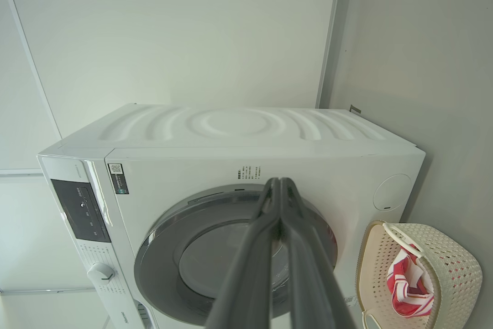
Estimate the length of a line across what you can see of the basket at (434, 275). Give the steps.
Real size ≈ 24.7 cm
Edge pixels: (357, 275), (481, 275)
Size in pixels = 481 - 357 = 124 px
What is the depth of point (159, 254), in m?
0.444
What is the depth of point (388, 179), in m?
0.474
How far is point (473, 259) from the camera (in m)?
0.406
